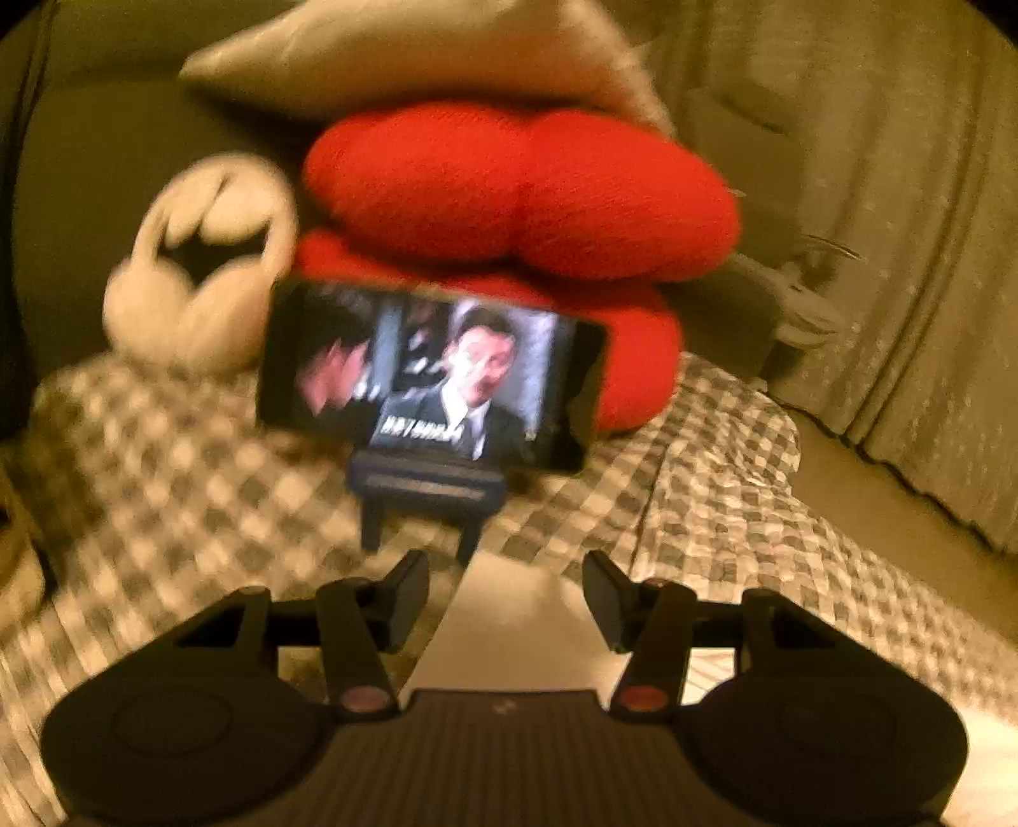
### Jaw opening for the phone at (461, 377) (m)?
Roughly 0.073 m.

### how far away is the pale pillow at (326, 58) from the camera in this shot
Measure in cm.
Roughly 23.3 cm.

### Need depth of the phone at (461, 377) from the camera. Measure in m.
Roughly 0.208 m.

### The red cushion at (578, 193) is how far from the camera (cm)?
Roughly 23.6 cm.

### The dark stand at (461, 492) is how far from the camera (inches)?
Roughly 8.2 in.

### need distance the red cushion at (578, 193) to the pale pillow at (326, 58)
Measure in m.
Roughly 0.211 m.

